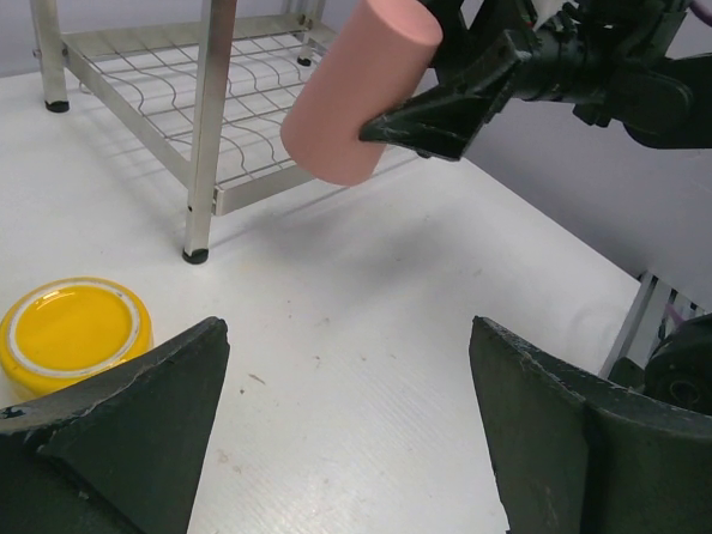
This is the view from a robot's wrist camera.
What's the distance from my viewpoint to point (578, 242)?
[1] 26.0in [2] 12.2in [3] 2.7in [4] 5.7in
[1]
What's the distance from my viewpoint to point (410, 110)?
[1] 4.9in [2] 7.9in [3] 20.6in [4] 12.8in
[4]
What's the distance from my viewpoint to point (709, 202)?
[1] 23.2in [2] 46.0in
[1]
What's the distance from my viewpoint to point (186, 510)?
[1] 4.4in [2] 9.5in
[1]
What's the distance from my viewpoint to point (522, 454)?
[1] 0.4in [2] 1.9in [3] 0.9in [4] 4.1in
[4]
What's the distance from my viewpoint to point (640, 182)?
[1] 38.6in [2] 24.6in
[2]
